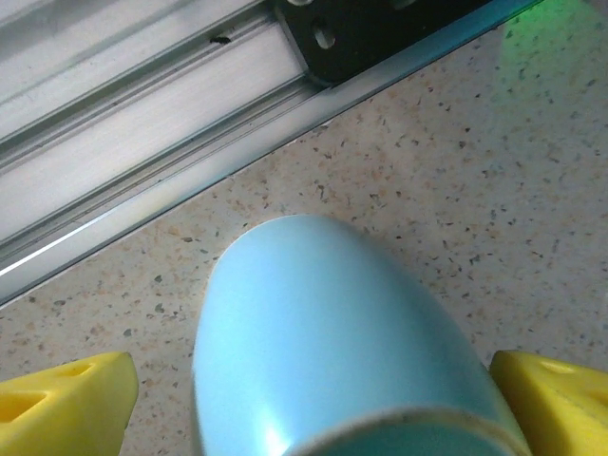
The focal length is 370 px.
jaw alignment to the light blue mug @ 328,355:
right: 0.1 inches, then up: 0.9 inches
